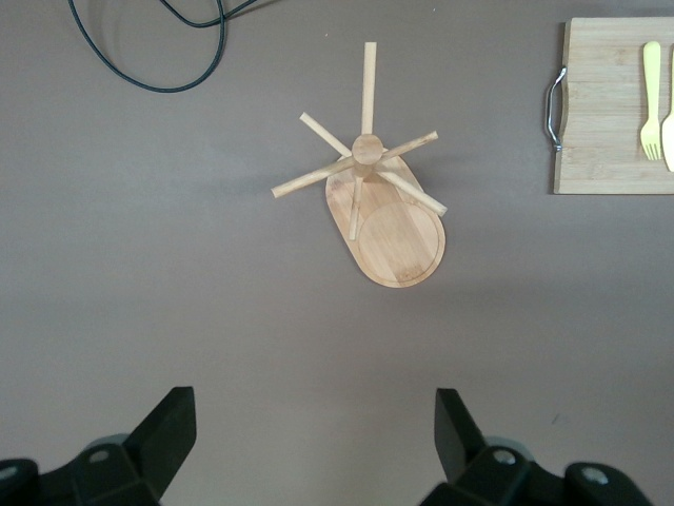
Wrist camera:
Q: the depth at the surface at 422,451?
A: 66.1 cm from the camera.
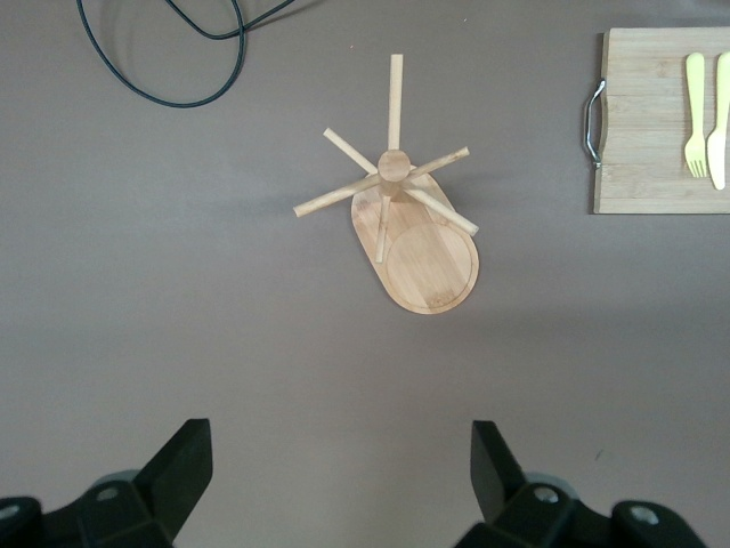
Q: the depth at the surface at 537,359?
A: 64.1 cm from the camera.
